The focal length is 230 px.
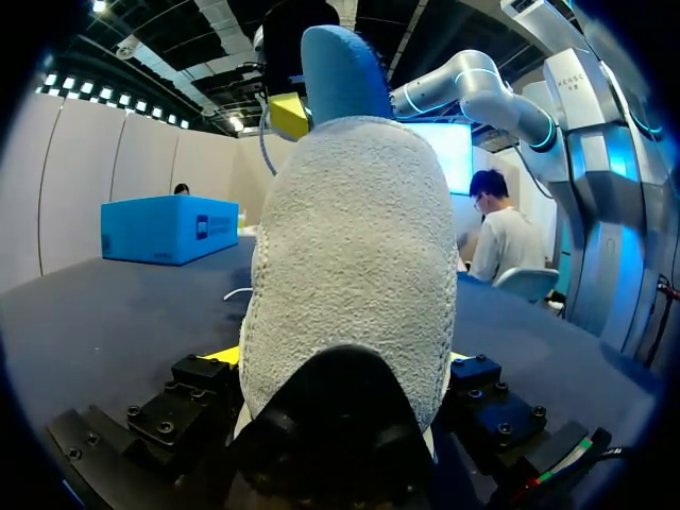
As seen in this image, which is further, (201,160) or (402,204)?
(201,160)

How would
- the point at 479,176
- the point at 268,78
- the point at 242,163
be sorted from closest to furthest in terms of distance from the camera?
the point at 268,78, the point at 479,176, the point at 242,163

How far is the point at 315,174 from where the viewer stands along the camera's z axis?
0.214ft

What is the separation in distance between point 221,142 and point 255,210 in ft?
3.26

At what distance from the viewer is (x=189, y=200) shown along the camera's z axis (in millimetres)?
381

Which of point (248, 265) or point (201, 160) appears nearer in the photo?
point (248, 265)

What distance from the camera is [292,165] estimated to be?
6.9 centimetres

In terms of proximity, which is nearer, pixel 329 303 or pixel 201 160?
pixel 329 303

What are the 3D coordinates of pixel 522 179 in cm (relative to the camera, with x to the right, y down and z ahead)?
(252.9, -111.6, 216.2)

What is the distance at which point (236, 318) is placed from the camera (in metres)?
0.20

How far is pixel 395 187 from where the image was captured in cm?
6.3

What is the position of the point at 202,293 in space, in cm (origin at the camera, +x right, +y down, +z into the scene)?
(-17.6, 4.4, 25.2)

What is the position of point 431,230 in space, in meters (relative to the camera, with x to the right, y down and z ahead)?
(0.028, -0.009, 0.063)

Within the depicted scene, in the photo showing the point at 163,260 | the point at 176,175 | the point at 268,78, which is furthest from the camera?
the point at 176,175

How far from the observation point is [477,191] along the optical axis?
37.93 inches

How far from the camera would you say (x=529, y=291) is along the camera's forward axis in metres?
0.69

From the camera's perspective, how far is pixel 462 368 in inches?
2.71

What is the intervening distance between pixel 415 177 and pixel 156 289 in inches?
13.06

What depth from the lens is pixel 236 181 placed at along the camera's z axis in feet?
7.98

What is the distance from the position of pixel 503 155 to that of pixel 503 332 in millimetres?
4210

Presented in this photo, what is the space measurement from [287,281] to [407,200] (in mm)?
42

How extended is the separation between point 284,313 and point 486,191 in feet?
3.93

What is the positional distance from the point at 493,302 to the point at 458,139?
1820 mm
